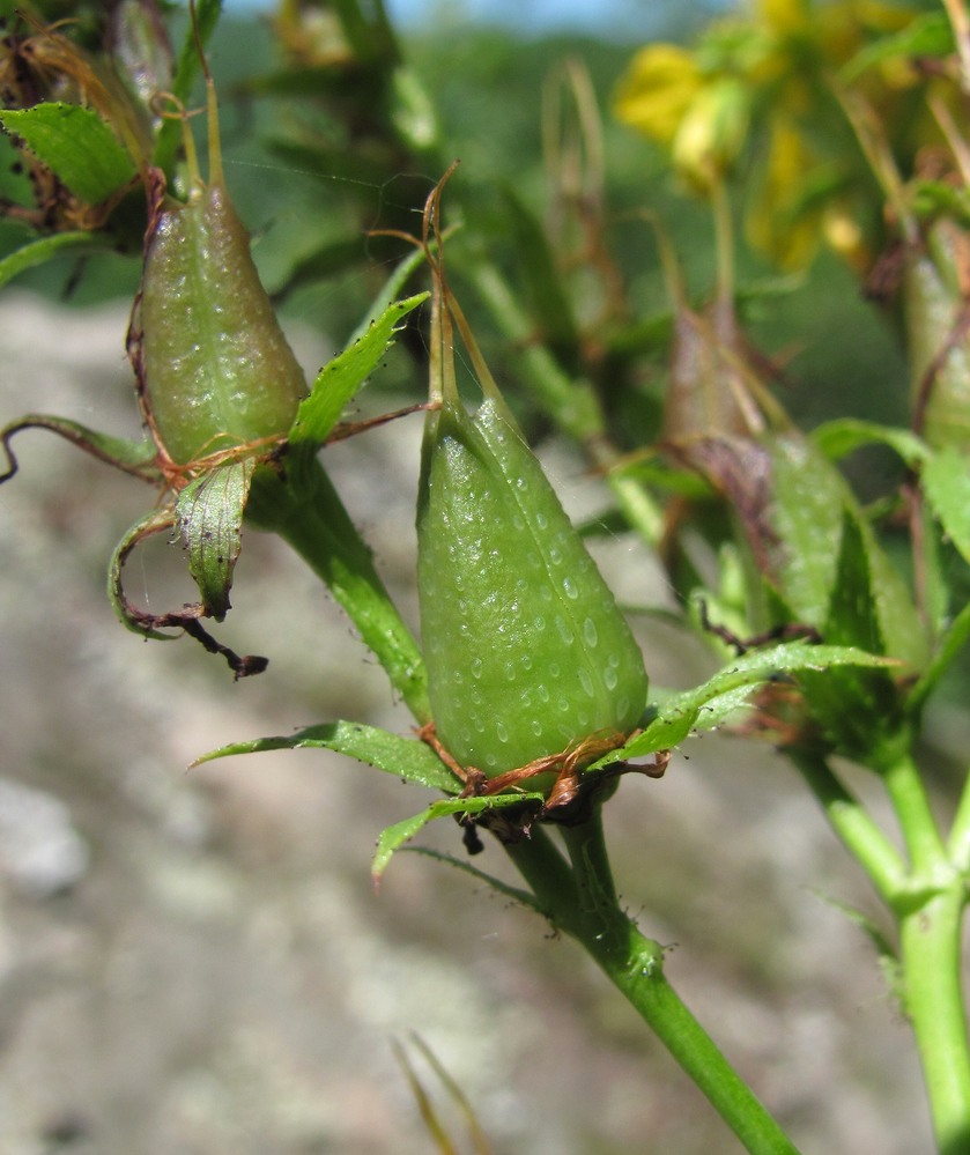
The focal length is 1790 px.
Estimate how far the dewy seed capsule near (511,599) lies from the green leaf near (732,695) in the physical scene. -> 0.2 in
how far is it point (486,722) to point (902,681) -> 0.5 in
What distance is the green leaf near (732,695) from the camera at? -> 1.5 in
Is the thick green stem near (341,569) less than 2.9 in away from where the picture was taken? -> yes
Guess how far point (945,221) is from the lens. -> 2.1 in
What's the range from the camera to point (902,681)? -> 1.8 in
